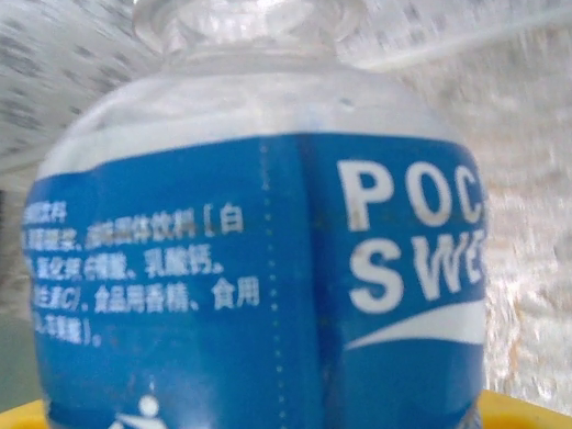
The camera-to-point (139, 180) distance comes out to 0.055 m.
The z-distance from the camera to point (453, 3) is 0.390 m.
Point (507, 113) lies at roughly 0.351 m from the camera.
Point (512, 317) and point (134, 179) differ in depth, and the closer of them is point (134, 179).
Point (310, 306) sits 0.054 m from the camera.
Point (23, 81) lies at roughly 0.405 m from the camera.
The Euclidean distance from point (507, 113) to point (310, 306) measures 0.356 m.
